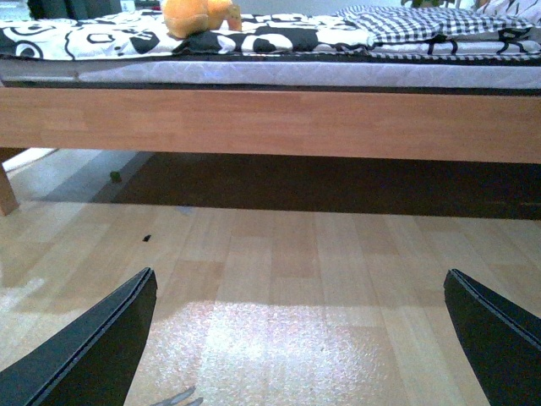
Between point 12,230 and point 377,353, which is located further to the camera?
point 12,230

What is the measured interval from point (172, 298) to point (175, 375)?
210mm

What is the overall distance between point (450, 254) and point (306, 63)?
67.2cm

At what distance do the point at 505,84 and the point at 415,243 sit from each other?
474 mm

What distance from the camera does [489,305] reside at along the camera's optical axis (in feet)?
0.276

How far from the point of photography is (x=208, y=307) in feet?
2.629

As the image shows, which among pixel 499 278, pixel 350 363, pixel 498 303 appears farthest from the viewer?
pixel 499 278

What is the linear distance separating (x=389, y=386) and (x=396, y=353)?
7.8 cm

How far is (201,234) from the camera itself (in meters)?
1.041

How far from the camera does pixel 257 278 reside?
0.874 meters

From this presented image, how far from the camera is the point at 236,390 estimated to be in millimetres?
610

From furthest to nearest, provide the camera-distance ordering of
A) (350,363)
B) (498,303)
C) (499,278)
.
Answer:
(499,278) → (350,363) → (498,303)

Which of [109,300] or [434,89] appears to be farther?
[434,89]

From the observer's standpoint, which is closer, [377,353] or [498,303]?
[498,303]

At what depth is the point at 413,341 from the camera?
0.701 metres

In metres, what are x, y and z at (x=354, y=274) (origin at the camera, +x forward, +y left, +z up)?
(0.887, -0.222, -0.179)

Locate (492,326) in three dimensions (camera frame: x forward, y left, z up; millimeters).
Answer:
(83, -55, -30)

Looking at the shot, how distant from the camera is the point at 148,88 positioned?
33.16 inches

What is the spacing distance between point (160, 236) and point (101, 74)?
476mm

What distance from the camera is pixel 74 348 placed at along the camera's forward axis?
69mm

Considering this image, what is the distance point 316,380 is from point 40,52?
3.287 ft

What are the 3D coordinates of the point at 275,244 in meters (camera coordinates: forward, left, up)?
(0.988, -0.016, -0.112)

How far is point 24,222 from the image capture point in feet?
3.645
